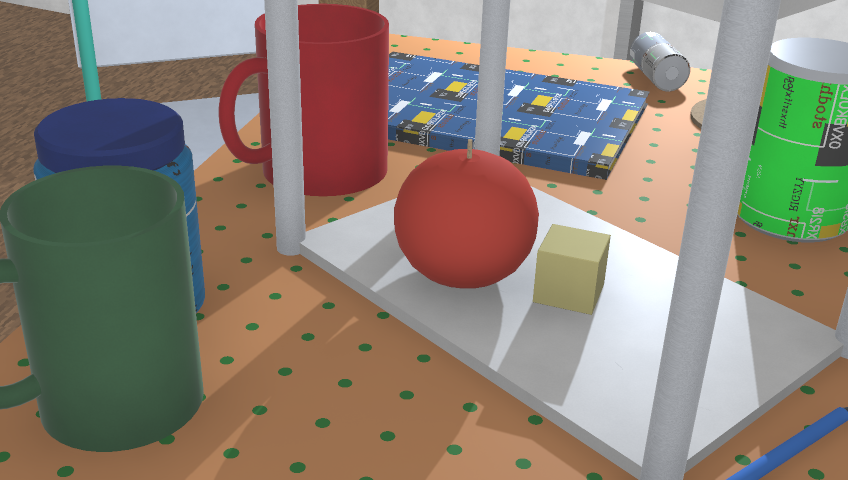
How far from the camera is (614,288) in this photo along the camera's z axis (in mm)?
554

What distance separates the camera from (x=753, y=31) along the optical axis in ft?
1.043

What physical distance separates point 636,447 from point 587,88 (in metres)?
0.436

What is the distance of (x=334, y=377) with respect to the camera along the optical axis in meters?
0.489

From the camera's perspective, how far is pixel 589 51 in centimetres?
317.7

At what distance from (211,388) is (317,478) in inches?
3.24

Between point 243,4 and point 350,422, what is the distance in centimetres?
162.9

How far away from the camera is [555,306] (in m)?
0.535

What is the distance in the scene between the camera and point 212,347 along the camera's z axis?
0.508 metres

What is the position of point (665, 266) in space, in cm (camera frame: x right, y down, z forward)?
(13.9, 1.5, 57.7)

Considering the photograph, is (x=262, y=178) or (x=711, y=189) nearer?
(x=711, y=189)

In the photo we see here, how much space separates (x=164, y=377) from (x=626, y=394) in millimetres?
212

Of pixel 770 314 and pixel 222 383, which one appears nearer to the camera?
pixel 222 383

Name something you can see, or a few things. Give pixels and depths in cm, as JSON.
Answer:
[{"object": "book", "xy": [531, 114], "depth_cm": 76.4}, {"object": "cube", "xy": [571, 268], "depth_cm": 52.1}]

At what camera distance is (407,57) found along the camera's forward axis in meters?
0.871

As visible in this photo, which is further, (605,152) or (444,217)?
(605,152)

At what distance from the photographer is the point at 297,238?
587 millimetres

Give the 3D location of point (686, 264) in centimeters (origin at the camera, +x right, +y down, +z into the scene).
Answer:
(9.6, 0.9, 36.5)
